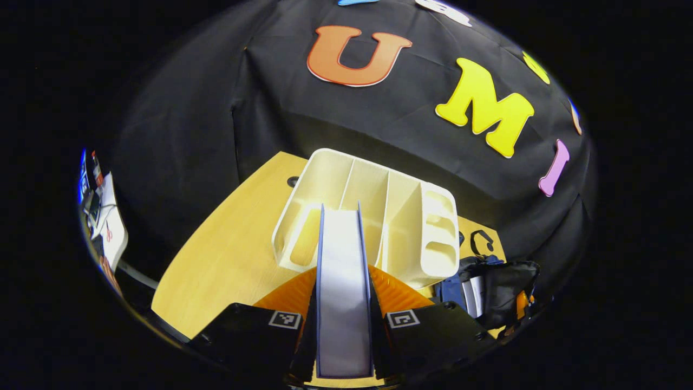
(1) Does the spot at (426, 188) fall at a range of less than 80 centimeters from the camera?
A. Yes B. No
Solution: A
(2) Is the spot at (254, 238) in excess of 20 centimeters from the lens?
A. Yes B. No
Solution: A
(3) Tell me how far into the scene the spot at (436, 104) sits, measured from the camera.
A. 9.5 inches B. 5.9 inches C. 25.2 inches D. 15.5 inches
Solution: D
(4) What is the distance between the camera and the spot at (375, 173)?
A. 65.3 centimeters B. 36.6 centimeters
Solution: B
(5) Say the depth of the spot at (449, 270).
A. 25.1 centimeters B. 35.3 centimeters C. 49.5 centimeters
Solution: A
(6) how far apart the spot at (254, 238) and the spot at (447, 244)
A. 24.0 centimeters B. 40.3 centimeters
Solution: B
